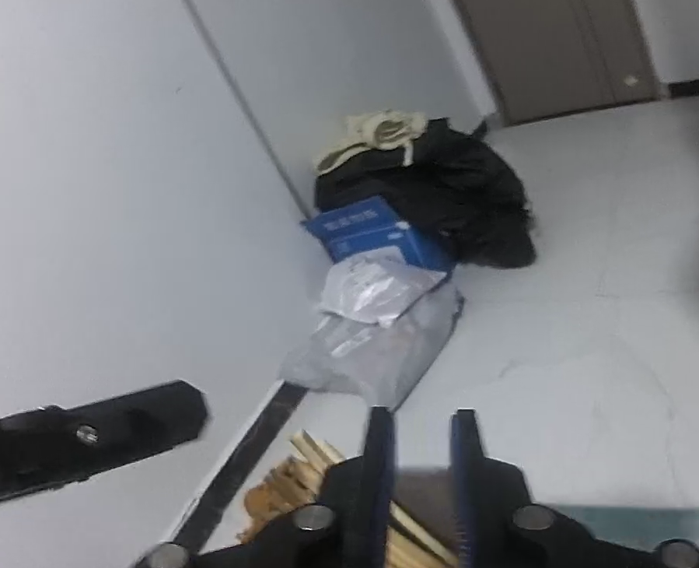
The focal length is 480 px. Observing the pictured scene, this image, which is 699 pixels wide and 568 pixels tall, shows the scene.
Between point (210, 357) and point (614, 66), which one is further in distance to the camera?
point (614, 66)

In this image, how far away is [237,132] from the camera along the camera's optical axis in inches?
47.85

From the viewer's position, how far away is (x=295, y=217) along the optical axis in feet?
4.450

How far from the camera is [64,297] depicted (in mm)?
868

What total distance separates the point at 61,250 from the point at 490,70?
7.029 ft

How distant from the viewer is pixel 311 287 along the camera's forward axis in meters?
1.381

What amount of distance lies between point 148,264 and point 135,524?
0.585 m

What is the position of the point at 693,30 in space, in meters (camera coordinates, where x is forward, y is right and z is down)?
(1.496, 1.465, -1.159)

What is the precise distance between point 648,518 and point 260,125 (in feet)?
4.179

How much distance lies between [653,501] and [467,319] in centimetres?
69.8

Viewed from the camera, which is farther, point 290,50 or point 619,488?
point 290,50

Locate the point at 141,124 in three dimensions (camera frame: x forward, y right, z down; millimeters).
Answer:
(1009, -496, -368)

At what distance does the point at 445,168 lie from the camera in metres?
1.202

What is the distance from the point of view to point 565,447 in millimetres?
773

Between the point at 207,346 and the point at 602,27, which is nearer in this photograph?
the point at 207,346

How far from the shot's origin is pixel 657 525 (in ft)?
0.785

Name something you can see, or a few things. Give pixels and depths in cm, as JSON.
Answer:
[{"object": "chopsticks", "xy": [410, 546], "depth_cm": 17.5}]

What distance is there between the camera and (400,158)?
1.210 m
